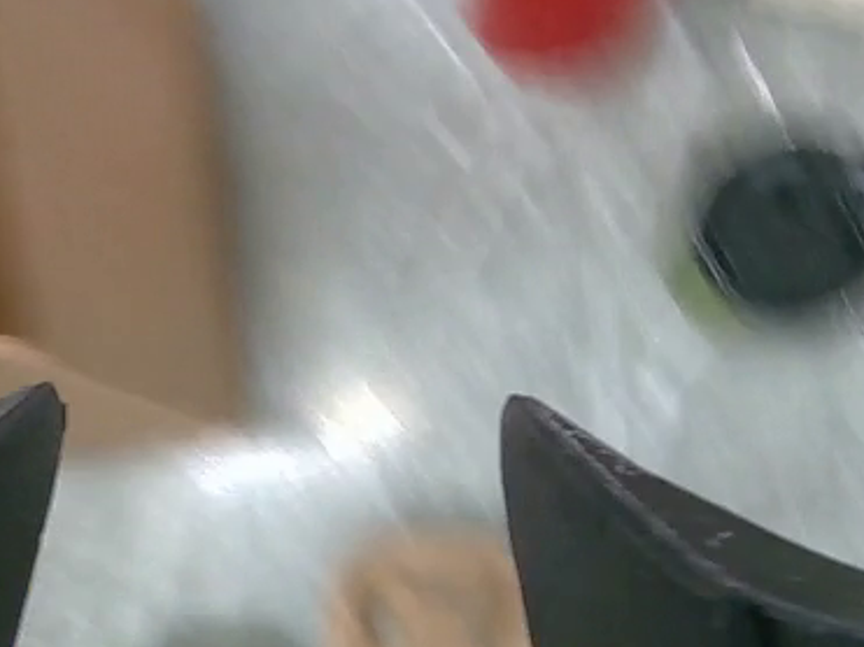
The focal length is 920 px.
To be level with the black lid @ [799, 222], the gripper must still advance nineteen centimetres.
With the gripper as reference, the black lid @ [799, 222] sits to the right.
